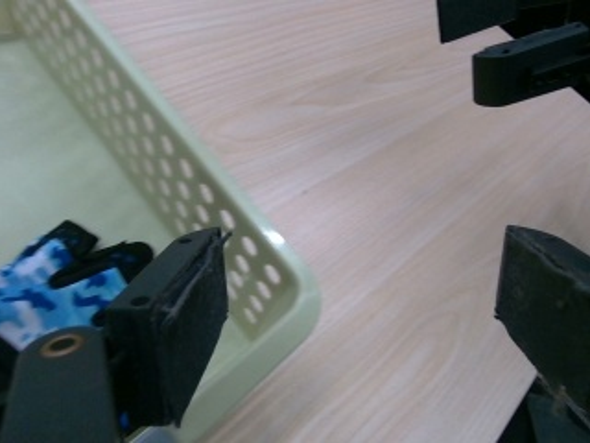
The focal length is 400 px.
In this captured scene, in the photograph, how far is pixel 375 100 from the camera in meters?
0.348

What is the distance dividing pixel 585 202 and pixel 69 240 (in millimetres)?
406

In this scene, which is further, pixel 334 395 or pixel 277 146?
pixel 277 146

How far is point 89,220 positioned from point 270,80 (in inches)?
6.96

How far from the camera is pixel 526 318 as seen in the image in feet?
0.267

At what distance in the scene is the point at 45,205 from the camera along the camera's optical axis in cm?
22.6

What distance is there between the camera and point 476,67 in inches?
6.07

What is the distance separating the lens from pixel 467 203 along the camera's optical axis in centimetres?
30.9

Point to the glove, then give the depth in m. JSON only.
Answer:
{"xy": [11, 292], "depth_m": 0.177}

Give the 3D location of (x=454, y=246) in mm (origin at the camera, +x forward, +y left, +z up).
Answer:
(284, -117, -18)

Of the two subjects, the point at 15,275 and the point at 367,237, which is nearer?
the point at 15,275

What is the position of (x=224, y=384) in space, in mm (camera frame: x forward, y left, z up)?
(123, 21, -49)

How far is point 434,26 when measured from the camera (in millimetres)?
449

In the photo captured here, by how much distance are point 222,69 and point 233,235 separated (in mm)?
196

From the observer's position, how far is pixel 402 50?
403 millimetres

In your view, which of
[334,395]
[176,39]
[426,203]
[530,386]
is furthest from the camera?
[176,39]

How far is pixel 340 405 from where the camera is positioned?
0.683ft

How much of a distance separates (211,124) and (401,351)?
0.643 feet
